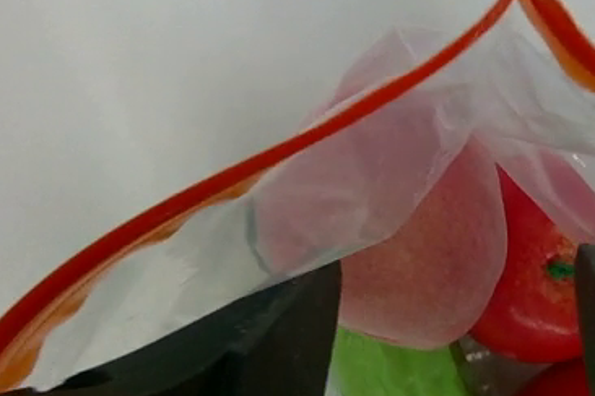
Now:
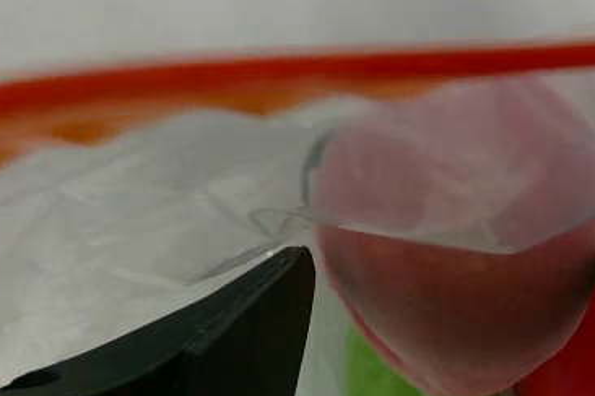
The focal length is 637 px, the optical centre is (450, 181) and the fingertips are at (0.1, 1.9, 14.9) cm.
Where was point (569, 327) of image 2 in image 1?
[501, 260]
